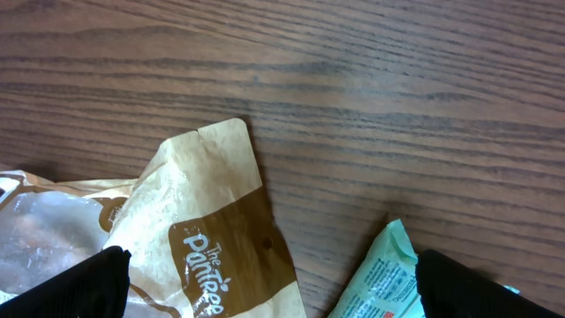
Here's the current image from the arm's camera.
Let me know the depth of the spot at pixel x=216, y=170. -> ~158 mm
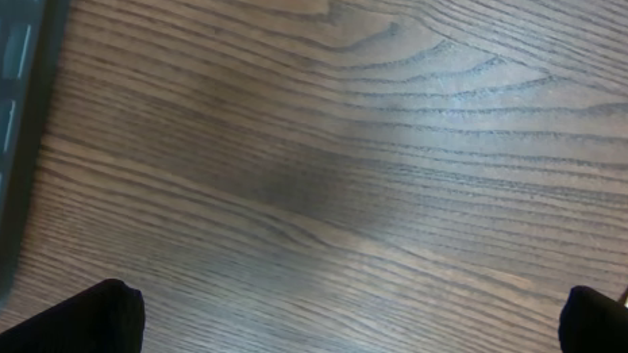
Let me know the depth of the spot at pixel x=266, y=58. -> ~250 mm
